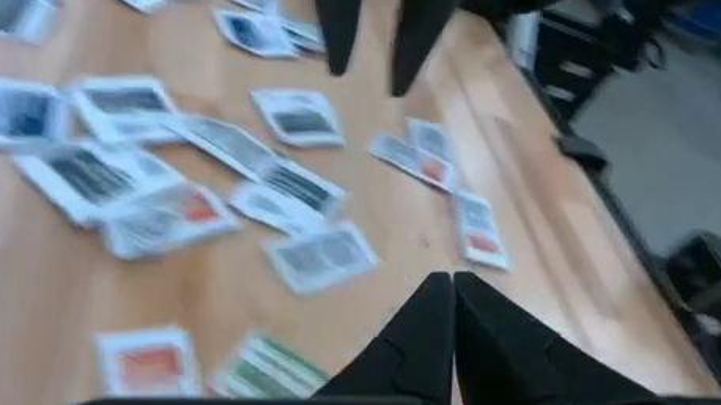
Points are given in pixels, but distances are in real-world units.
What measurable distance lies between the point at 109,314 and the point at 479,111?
1.122ft

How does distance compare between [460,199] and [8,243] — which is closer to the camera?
[8,243]

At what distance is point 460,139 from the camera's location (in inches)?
16.01

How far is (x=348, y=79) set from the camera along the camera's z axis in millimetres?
405

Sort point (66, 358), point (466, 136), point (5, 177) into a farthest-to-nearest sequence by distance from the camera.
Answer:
point (466, 136) → point (5, 177) → point (66, 358)

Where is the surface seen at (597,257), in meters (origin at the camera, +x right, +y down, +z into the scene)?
(0.177, 0.041, 0.364)

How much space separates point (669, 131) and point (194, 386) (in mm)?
3383

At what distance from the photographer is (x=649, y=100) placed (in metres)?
3.184

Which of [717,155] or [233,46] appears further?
[717,155]

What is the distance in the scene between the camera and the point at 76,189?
0.243m

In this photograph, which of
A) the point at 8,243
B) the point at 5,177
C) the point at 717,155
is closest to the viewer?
the point at 8,243

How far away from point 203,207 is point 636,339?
0.278m

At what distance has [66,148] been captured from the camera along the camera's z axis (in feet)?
0.847

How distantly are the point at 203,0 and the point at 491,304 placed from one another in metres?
0.387

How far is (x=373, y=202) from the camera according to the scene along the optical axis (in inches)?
12.40

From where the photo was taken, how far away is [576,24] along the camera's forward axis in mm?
694

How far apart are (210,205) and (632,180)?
247.4cm

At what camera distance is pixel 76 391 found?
187 mm

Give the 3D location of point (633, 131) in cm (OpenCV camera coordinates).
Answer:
(152.6, -39.7, 271.7)

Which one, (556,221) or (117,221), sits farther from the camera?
(556,221)

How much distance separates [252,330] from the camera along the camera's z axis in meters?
0.228

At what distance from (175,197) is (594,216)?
31.8 cm

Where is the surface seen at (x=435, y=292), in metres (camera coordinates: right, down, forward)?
(0.014, 0.017, 0.093)
